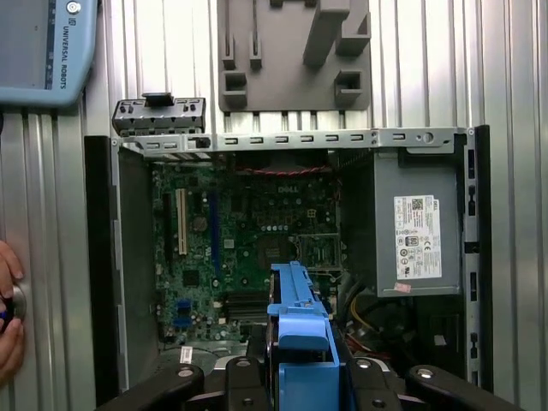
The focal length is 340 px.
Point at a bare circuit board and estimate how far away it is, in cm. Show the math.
Pixel: (225, 224)
Opposite edges: (155, 254), (343, 247)
Size in the image = √((343 − 155)² + (254 − 247)²) = 188 px
Actual size ≈ 24.7 cm
Depth = focal length × actual size ÷ size in the image = 340 × 24.7 ÷ 188 = 44.7 cm
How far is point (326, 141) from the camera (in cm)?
29.6
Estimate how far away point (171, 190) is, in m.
0.447
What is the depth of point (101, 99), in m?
0.463
